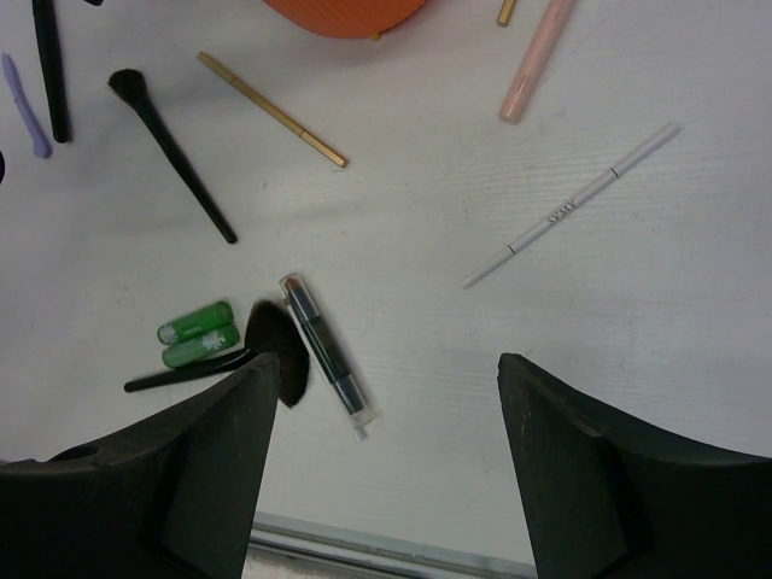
To be in line with the white slim pencil seen at (666, 133), the fingertips should slide 0.159 m to the right.
Only counting the approach direction, the white slim pencil seen at (666, 133) is forward of the fingertip plane by 0.161 m.
